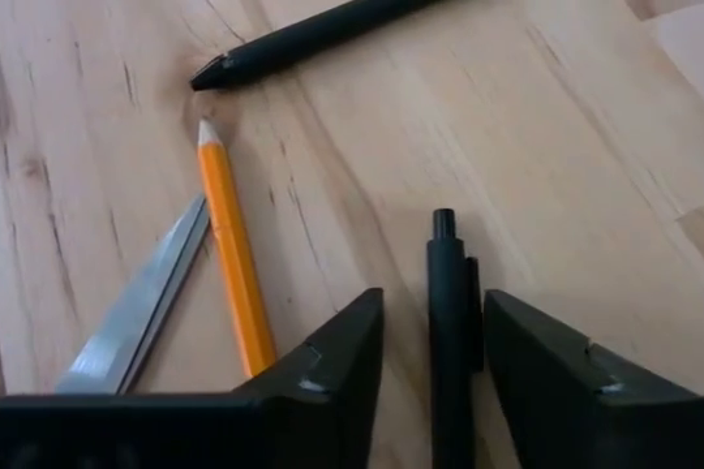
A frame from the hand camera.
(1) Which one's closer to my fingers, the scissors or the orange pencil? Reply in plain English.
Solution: It's the orange pencil that's closer.
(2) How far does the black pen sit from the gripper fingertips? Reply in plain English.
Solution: Close to 0.7 centimetres.
